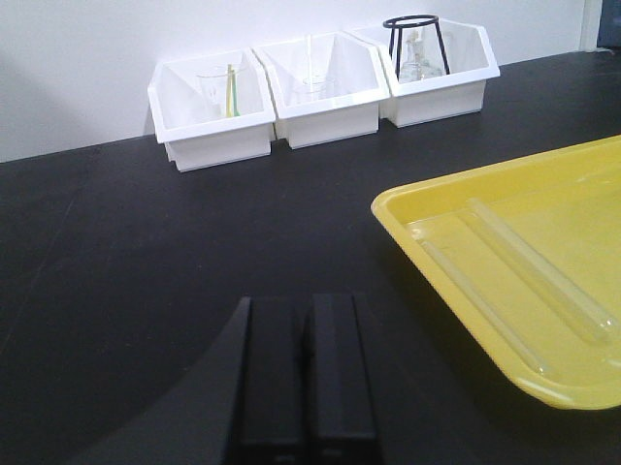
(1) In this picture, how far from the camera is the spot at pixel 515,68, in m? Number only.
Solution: 0.874
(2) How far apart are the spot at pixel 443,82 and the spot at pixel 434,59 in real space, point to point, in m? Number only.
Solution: 0.110
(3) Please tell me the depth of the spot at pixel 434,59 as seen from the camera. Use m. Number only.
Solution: 0.744
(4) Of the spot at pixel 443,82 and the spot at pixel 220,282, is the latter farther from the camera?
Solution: No
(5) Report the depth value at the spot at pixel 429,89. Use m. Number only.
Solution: 0.649
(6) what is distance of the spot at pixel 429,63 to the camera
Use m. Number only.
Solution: 0.744
